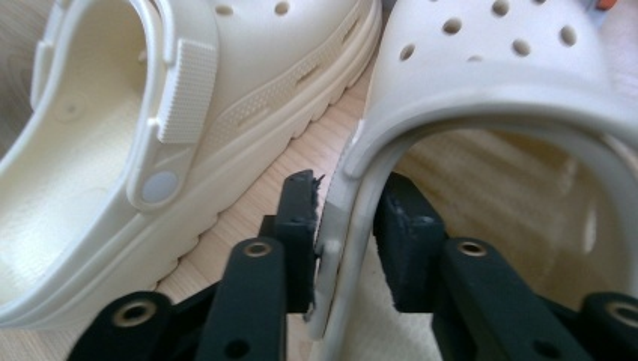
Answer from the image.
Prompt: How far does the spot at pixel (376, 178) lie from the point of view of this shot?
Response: 3.3 in

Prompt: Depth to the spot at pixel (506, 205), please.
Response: 5.6 in

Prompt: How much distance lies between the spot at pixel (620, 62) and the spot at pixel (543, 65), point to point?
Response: 5.0 in

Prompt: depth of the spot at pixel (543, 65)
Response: 4.0 in

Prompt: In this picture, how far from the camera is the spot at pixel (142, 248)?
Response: 5.8 in

